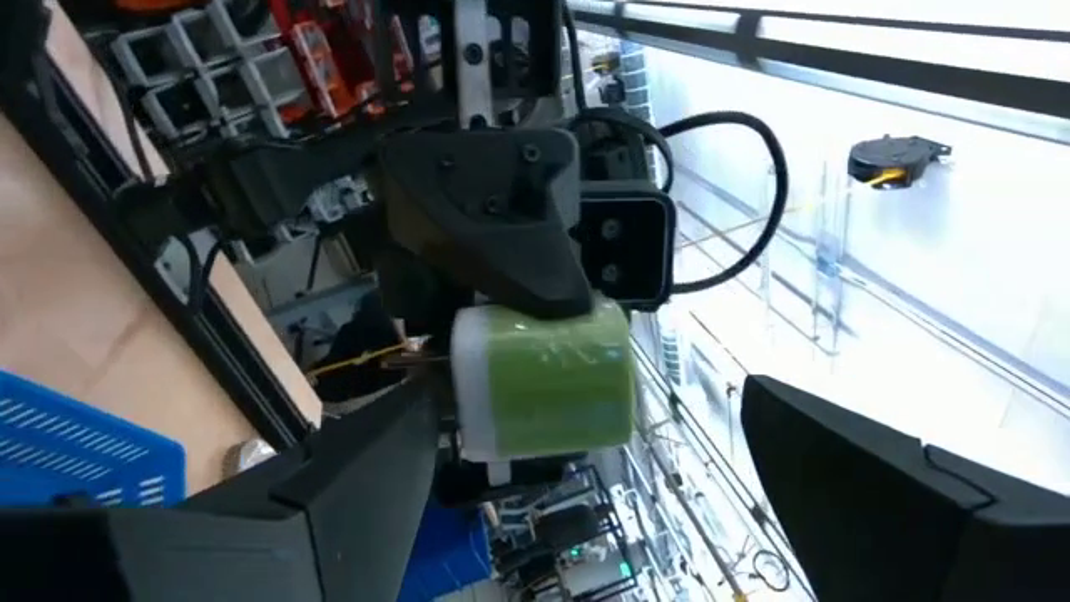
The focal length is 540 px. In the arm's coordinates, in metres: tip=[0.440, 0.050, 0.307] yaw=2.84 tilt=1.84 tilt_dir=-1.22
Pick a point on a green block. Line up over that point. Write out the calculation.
Green block: pixel (544, 372)
Going straight down, the gripper lands at: (484, 443)
Offset right in the picture ≈ -0.005 m (measured in the arm's xy plane; from this camera angle, the point appears right of the landing spot)
Offset up in the picture ≈ -0.014 m (measured in the arm's xy plane; from this camera angle, the point appears above the landing spot)
Picture right, in the arm's axes = (cos(yaw), sin(yaw)) = (cos(2.84), sin(2.84)) = (-0.955, 0.297)
Picture up, in the arm's axes = (-sin(yaw), cos(yaw)) = (-0.297, -0.955)
Move = offset right × picture right + offset up × picture up = -0.005 × (-0.955, 0.297) + (-0.014) × (-0.297, -0.955) = (0.009, 0.012) m
Target = tip + move = (0.440, 0.050) + (0.009, 0.012) = (0.449, 0.062) m
Distance to move = √(0.009² + 0.012²) = 0.015 m
Lined up already (within 0.02 m)? 0.015 < 0.02, so yes
